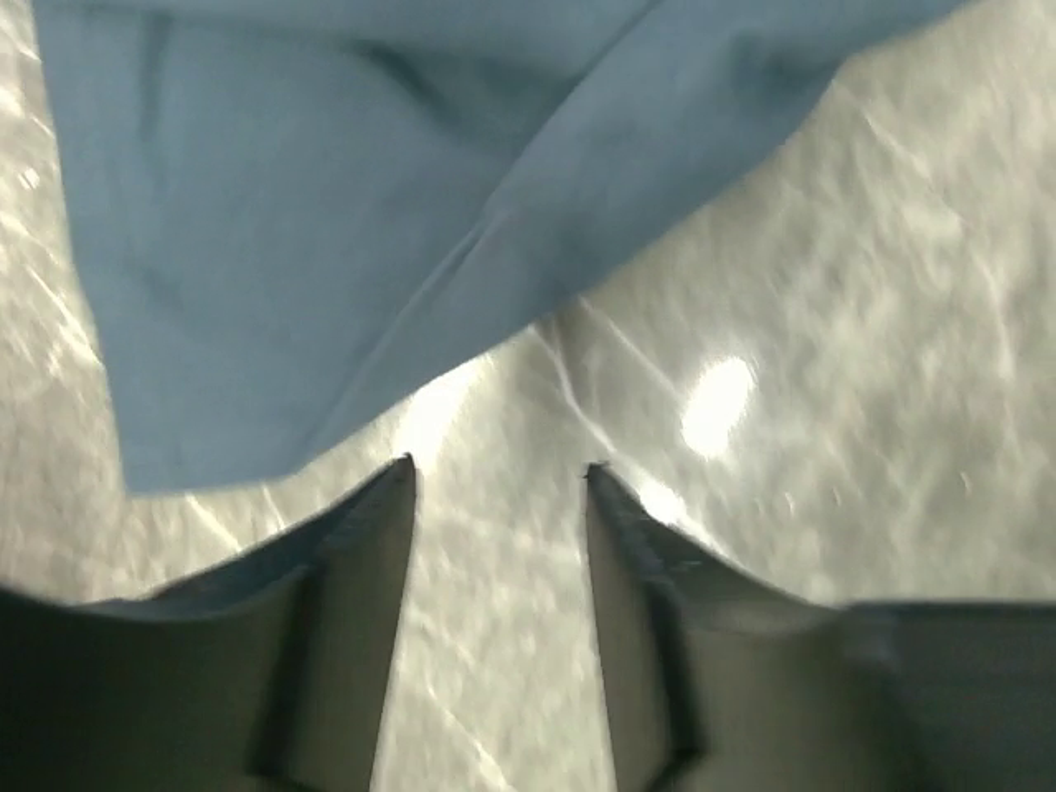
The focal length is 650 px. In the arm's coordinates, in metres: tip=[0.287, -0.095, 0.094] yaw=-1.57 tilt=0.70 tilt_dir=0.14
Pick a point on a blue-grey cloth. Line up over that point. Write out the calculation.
Blue-grey cloth: pixel (327, 197)
Where the gripper would land: (538, 406)
Error right in the image ~ -0.075 m
Error up in the image ~ 0.072 m
Image right, in the arm's axes = (cos(yaw), sin(yaw)) = (cos(-1.57), sin(-1.57)) = (0.001, -1.000)
Image up, in the arm's axes = (-sin(yaw), cos(yaw)) = (1.000, 0.001)
Move = error right * image right + error up * image up = -0.075 * (0.001, -1.000) + 0.072 * (1.000, 0.001) = (0.072, 0.075) m
New position = tip + move = (0.287, -0.095) + (0.072, 0.075) = (0.359, -0.020) m
Distance to move = sqrt(0.072**2 + 0.075**2) = 0.104 m
Lined up before moving (within 0.02 m)? 0.104 >= 0.02, so no
